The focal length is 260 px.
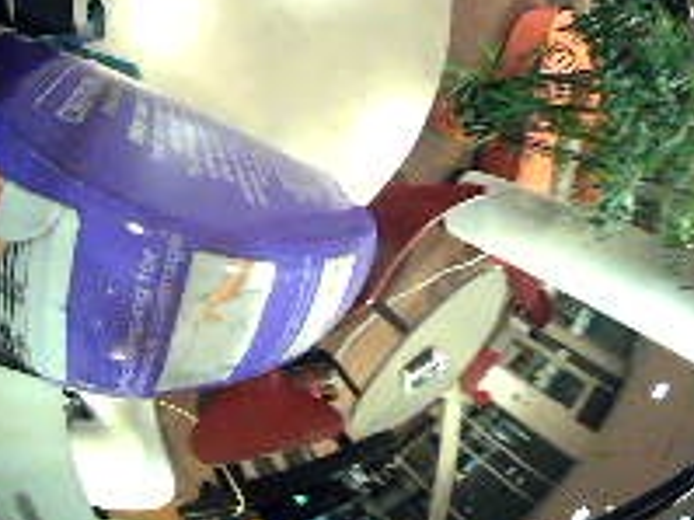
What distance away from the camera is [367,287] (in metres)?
0.574

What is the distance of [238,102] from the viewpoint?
0.865 feet

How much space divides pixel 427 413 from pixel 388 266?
14.614 ft

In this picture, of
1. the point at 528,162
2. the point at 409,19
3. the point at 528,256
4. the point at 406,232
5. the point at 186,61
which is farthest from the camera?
the point at 528,162

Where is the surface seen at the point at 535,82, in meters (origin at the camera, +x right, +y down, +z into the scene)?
(0.834, -0.712, 0.792)

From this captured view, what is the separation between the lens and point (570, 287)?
3.983 feet

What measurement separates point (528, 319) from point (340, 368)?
358.4 centimetres

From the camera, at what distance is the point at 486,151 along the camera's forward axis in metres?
1.895

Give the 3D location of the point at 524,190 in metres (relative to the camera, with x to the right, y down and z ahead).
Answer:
(1.161, -0.396, 1.453)

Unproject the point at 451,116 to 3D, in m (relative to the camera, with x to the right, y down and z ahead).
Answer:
(0.533, -0.689, 1.115)

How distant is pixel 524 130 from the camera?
38.29 inches

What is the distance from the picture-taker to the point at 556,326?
3513 millimetres

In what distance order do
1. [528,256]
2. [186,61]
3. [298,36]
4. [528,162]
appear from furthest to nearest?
[528,162] > [528,256] > [298,36] > [186,61]

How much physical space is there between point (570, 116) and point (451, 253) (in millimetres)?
1650

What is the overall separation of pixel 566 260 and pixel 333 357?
4.860ft

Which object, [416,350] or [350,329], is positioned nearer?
[416,350]

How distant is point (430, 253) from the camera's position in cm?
216.4

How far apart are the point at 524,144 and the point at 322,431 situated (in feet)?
4.485

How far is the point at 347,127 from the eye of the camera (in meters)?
0.356

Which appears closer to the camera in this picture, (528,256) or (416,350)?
(416,350)

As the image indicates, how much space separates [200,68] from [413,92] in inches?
13.54

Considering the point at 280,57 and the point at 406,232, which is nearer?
the point at 280,57

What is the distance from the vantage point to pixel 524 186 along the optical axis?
57.69 inches
